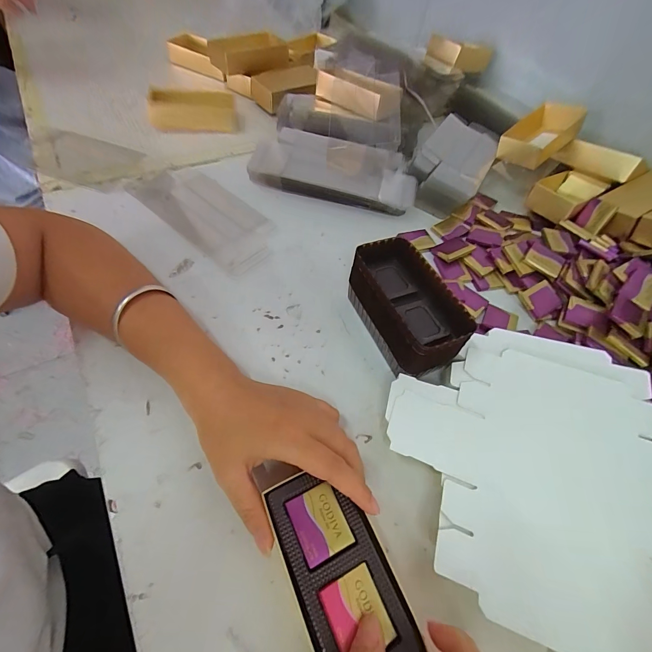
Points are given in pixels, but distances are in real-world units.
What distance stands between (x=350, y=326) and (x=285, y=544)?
0.189m

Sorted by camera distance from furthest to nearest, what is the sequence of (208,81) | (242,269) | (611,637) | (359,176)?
1. (208,81)
2. (359,176)
3. (242,269)
4. (611,637)

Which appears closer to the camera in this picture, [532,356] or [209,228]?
[532,356]

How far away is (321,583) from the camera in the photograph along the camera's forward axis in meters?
0.196

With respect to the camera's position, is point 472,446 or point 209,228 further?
point 209,228

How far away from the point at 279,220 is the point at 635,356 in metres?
0.390

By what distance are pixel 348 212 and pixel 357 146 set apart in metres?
0.084

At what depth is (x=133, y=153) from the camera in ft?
1.481

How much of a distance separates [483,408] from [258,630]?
21.5 centimetres

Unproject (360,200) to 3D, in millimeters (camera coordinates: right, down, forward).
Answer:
(43, -154, 415)

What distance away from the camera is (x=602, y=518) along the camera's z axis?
0.766 ft

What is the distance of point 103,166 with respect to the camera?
1.420 ft

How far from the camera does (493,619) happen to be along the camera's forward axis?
19.4 cm

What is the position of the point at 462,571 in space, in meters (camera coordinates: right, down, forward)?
(0.084, 0.151, 0.207)

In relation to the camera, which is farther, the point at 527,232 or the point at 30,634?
the point at 527,232

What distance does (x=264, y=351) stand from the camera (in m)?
0.308

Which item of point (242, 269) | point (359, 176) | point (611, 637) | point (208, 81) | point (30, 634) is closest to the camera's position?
point (611, 637)

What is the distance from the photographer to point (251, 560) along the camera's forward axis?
0.223 m

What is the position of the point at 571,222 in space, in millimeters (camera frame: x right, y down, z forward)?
(298, -126, 410)

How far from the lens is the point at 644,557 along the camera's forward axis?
0.726ft

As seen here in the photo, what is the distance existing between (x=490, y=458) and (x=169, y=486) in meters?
0.235

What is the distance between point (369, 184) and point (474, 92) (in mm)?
317

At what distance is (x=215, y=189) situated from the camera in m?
0.422
